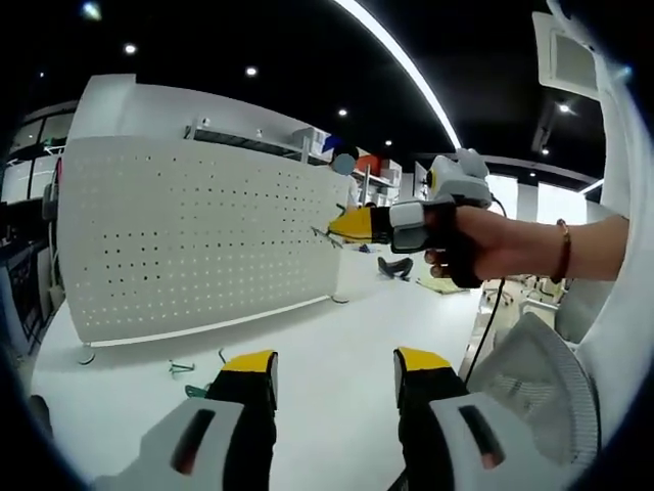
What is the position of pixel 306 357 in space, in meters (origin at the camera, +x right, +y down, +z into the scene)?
(-0.047, 0.193, 0.357)

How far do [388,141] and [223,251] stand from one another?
4.89m

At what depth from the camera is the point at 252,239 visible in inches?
17.12

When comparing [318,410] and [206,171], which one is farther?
[206,171]

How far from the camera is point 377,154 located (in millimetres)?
4817

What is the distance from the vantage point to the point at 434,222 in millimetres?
190

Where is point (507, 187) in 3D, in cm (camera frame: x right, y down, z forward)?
(430.2, -154.3, 382.9)

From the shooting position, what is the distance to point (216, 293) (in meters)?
0.39

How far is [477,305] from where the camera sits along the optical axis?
2.148ft

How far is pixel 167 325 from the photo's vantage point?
31.2 centimetres

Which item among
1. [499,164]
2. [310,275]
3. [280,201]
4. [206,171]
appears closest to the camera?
[206,171]

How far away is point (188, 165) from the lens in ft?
0.98

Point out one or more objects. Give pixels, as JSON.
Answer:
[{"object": "white mesh chair", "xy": [531, 383]}]

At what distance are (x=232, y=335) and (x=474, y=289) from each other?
38.48 inches

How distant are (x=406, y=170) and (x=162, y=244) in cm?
591.6

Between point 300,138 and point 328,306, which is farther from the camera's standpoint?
point 300,138

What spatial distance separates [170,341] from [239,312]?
0.17m

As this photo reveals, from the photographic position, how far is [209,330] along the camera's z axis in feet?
1.25
